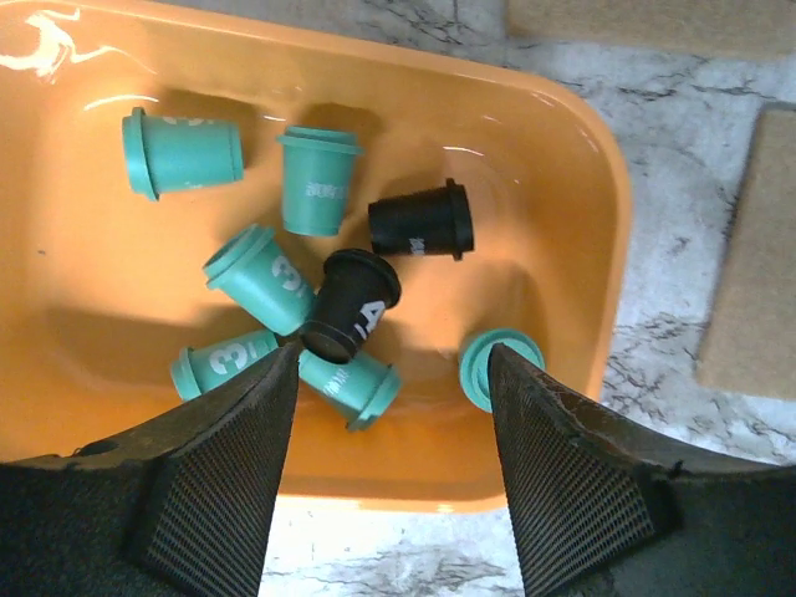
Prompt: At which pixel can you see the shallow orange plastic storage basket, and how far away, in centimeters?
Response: (596, 187), 18.6 centimeters

